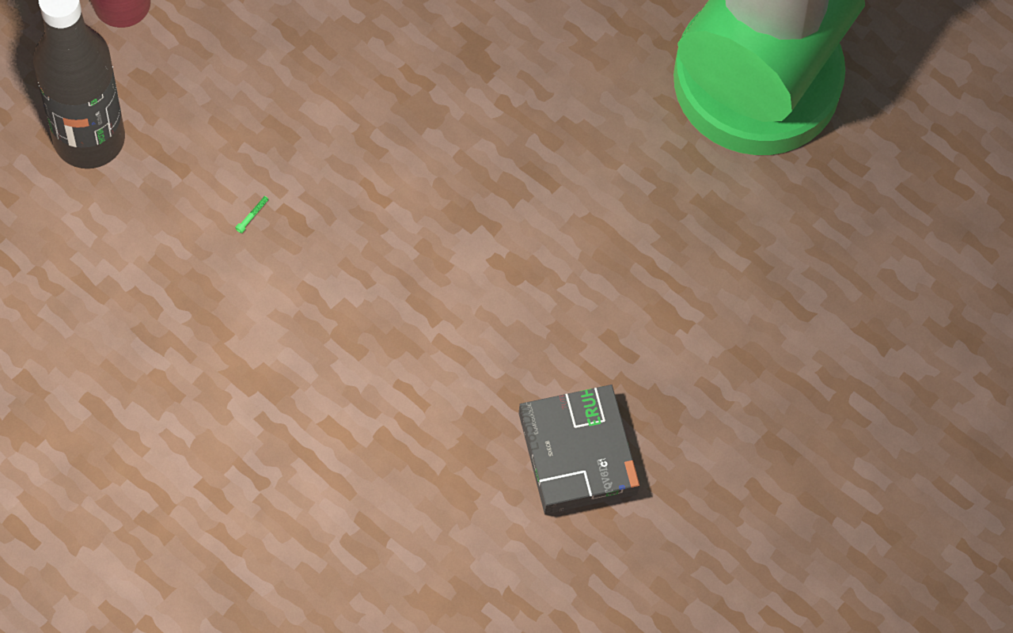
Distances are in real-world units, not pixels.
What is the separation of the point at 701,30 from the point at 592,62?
6.53 inches

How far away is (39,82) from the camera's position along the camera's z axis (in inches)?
86.62

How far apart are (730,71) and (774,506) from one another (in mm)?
351

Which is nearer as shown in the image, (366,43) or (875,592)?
(875,592)

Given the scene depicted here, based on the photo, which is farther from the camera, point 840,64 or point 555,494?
point 840,64

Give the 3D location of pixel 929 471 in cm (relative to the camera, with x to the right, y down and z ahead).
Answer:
(33.8, 12.4, 223.8)

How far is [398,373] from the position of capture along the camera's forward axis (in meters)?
2.253

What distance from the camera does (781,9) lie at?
2173 mm

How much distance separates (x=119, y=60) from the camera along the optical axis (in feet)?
7.718

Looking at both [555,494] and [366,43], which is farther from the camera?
[366,43]

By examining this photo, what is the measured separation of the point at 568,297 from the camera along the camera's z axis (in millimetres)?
2285

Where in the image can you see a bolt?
[251,215]

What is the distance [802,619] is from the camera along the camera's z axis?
2.187 m

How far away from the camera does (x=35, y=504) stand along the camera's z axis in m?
2.198

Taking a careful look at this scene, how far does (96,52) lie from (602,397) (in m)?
0.481

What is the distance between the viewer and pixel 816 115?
2.319 metres

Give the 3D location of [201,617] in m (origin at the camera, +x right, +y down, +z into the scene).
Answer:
(-0.236, 0.233, 2.168)

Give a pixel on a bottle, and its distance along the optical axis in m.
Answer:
(77, 87), 2.183 m

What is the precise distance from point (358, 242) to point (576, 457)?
0.861 ft
